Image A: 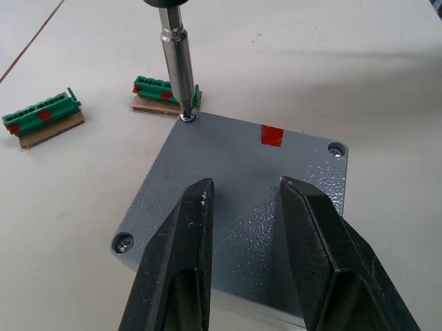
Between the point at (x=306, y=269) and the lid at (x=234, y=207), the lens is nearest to the point at (x=306, y=269).
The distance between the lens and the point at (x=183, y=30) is 9.2 centimetres.
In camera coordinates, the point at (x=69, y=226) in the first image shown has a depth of 15.7 centimetres.
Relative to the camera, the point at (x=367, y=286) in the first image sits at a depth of 5.6 centimetres.
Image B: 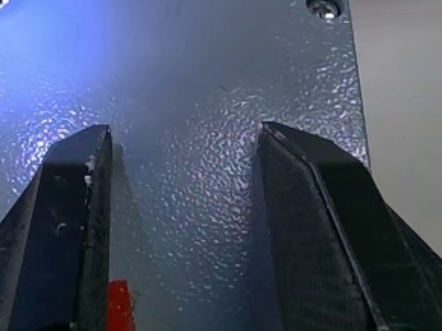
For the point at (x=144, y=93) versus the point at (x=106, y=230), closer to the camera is the point at (x=106, y=230).
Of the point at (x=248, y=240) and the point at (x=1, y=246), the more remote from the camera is the point at (x=248, y=240).
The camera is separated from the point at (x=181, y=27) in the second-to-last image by 8.9 centimetres.
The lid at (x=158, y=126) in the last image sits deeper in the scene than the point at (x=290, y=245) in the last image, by 2.1 centimetres.
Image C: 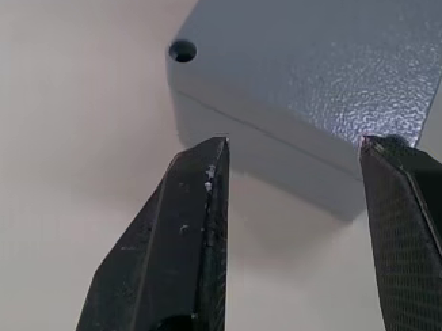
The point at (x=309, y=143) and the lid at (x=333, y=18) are 3.7 centimetres apart.
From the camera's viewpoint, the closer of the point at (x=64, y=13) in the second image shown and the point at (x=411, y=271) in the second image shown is the point at (x=411, y=271) in the second image shown.
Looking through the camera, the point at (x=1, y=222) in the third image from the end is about 15.9 centimetres away.
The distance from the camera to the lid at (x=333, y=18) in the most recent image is 15.0 centimetres.
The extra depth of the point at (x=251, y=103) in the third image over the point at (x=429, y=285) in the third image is 7.7 centimetres.
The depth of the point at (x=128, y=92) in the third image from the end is 21.8 centimetres.
